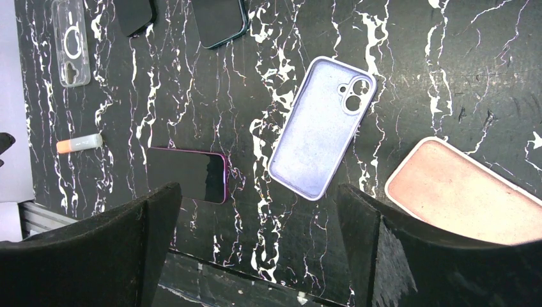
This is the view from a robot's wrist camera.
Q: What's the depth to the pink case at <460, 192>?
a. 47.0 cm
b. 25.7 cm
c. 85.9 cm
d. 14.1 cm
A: b
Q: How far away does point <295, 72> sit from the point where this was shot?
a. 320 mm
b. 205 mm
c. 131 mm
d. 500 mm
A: a
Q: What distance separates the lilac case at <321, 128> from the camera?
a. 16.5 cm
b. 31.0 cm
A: b
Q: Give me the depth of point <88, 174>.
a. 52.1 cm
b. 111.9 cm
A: a
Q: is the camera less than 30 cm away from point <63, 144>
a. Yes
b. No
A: b
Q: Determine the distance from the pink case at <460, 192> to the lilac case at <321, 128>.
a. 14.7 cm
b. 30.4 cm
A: a
